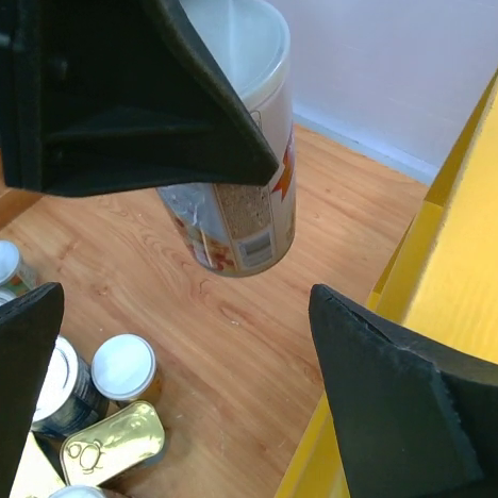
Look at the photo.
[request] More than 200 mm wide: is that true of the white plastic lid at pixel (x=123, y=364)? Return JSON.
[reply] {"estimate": false}
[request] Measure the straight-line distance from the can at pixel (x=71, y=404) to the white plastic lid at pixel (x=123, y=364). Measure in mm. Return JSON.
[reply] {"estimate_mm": 62}
